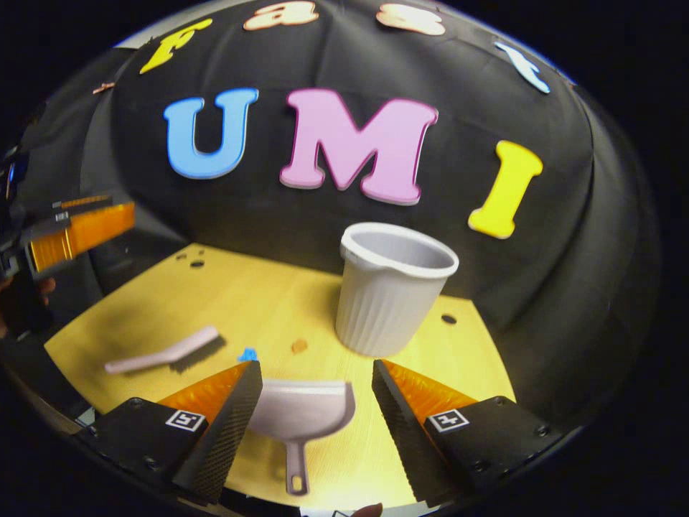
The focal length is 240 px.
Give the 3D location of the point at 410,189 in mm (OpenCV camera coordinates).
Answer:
(164, -188, 523)

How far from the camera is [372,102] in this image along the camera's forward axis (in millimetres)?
401

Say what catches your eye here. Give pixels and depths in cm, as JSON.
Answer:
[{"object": "pale plastic dustpan", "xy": [302, 413], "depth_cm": 28.8}, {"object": "ribbed white garbage bin", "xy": [389, 298], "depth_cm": 36.2}]

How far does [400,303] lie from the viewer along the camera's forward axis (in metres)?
0.363

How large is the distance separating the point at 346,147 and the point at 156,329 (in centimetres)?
65.9

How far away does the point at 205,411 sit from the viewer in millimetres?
66

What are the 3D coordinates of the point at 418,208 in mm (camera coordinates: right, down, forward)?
(190, -143, 554)

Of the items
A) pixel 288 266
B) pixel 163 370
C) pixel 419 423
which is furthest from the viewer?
pixel 288 266

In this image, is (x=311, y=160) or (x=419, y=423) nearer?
(x=419, y=423)

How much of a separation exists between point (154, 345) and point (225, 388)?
43.8 cm

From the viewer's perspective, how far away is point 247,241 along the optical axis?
694 millimetres

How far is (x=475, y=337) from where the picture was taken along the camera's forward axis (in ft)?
1.701

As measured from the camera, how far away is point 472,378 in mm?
379

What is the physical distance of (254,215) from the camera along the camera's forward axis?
24.75 inches

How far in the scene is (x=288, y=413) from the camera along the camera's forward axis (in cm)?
28.4

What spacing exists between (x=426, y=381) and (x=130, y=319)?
0.642 meters

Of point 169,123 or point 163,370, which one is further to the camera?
point 169,123

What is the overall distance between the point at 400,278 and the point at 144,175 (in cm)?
87.6
